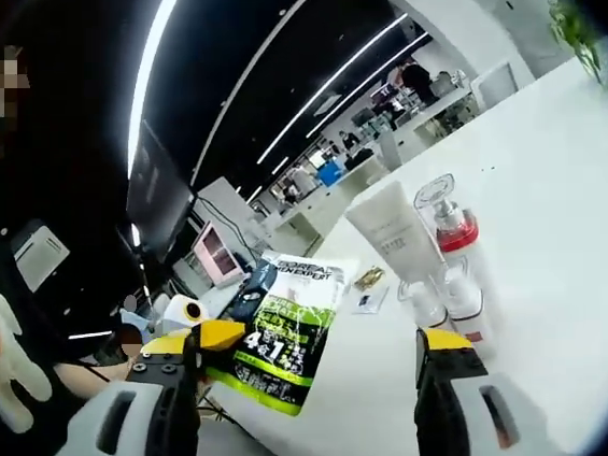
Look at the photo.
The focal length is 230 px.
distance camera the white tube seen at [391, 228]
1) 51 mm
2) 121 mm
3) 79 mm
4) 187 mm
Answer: 4)
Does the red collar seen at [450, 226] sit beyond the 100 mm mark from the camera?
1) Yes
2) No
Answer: 1)
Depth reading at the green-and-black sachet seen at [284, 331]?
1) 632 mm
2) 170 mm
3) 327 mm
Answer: 2)
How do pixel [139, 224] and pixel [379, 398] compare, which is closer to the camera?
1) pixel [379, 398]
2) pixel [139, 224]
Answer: 1)
